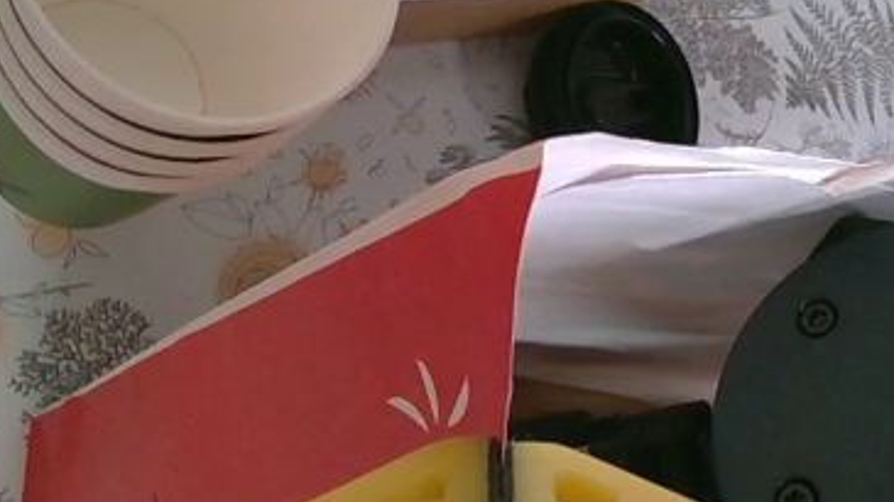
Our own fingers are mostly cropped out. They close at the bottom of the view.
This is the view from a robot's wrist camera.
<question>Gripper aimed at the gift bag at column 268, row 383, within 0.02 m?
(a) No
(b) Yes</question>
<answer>a</answer>
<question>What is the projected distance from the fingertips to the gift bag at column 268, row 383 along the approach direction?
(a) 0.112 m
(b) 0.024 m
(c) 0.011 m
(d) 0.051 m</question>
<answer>d</answer>
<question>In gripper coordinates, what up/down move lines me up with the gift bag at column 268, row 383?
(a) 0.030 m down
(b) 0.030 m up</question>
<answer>a</answer>
